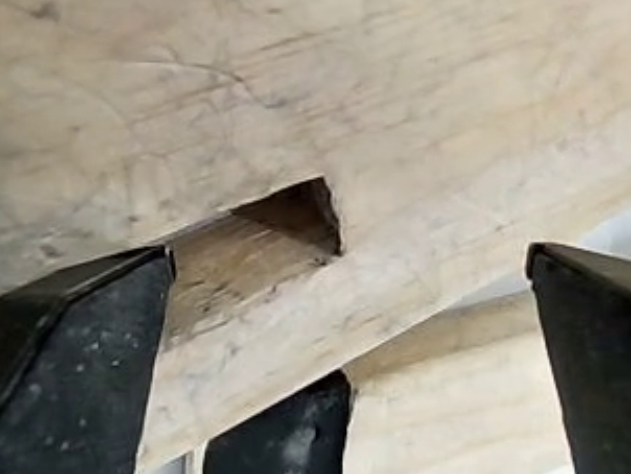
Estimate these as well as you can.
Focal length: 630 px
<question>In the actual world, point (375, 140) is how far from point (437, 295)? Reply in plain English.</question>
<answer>Point (375, 140) and point (437, 295) are 3.3 centimetres apart.</answer>
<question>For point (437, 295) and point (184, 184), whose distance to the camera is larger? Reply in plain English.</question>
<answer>Given point (437, 295) and point (184, 184), the farther one from the lens is point (437, 295).</answer>
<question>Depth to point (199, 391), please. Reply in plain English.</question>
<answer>The estimated depth of point (199, 391) from the camera is 10.7 centimetres.</answer>
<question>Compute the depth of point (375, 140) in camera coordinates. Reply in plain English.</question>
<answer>The range from the camera to point (375, 140) is 10.6 centimetres.</answer>
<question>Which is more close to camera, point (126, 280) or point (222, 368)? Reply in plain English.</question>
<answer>When point (126, 280) and point (222, 368) are compared by distance to the camera, the closer is point (126, 280).</answer>
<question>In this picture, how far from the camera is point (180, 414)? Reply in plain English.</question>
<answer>The range from the camera to point (180, 414) is 10.7 centimetres.</answer>
